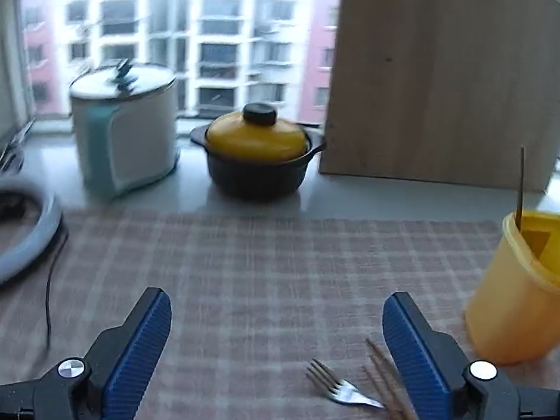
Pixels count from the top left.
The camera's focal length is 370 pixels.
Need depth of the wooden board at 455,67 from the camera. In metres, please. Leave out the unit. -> 0.535
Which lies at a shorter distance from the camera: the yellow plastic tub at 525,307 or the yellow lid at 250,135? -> yellow plastic tub
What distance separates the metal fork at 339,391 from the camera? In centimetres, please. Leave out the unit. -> 29.9
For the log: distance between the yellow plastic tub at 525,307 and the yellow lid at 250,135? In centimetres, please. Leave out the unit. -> 39.4
